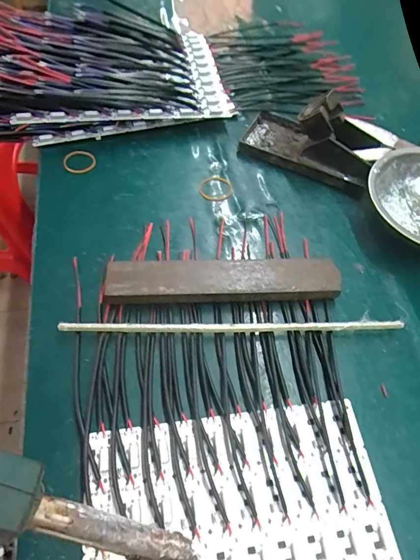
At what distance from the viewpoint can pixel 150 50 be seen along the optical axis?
0.482 meters

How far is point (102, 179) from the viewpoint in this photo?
0.398 metres

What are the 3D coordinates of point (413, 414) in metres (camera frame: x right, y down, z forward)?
(0.156, 0.103, 0.290)

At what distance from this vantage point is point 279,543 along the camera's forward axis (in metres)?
0.243

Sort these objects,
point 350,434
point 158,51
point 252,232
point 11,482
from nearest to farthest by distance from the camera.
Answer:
point 11,482 < point 350,434 < point 252,232 < point 158,51

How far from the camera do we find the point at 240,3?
64.5 centimetres

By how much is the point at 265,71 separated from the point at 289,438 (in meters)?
0.470

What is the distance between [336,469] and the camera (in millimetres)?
267

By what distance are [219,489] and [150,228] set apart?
0.766 feet

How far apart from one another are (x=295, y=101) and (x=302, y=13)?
77.8cm

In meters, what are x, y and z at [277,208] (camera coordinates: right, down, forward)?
(0.070, -0.075, 0.395)

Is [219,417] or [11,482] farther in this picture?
[219,417]

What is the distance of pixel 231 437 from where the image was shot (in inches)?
10.77

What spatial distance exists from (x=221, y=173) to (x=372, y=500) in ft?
1.071

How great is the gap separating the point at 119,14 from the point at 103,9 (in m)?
0.021

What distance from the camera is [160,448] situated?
266mm

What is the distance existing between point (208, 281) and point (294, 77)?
1.199 ft

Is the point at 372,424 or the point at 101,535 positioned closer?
the point at 101,535

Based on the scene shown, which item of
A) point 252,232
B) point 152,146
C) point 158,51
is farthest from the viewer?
point 158,51

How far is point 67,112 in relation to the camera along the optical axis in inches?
16.21

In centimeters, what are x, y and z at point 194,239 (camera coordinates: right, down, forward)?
(-1.5, -3.9, 36.6)

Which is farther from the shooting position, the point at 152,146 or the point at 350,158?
the point at 152,146

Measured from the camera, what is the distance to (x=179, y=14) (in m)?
0.585
